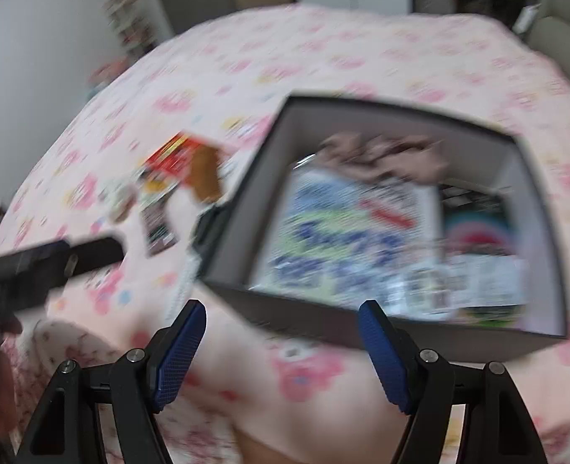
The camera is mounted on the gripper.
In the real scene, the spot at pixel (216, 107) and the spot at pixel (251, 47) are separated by 35.0 cm, point to point.
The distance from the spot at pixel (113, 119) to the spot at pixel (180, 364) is 66.8 cm.
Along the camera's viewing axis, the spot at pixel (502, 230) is 20.9 cm out.
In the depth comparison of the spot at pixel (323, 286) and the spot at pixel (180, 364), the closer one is the spot at pixel (180, 364).
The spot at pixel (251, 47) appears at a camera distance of 62.4 cm.
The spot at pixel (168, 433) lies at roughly 13.6 cm from the camera.
